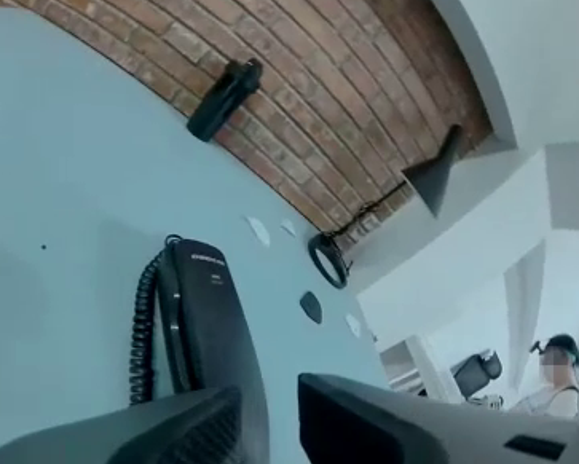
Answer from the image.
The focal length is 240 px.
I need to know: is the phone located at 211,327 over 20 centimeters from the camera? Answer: no
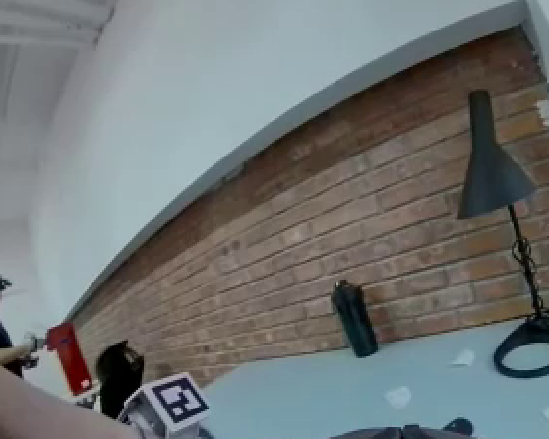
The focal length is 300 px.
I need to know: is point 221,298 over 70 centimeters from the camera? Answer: yes
